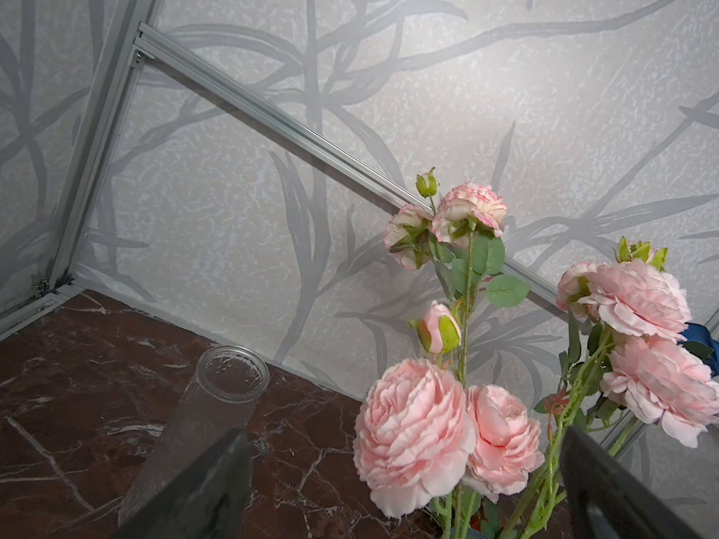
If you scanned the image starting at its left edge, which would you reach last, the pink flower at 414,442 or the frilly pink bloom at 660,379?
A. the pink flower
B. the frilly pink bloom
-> B
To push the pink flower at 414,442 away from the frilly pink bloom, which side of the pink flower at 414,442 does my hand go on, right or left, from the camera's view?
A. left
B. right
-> B
